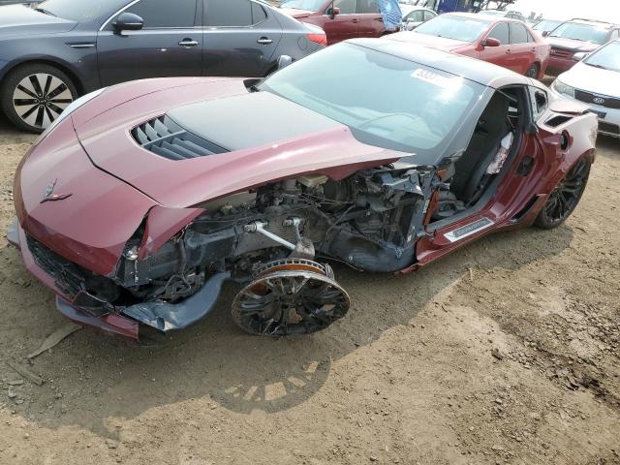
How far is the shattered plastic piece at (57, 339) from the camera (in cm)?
268.6
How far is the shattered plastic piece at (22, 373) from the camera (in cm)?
247.1
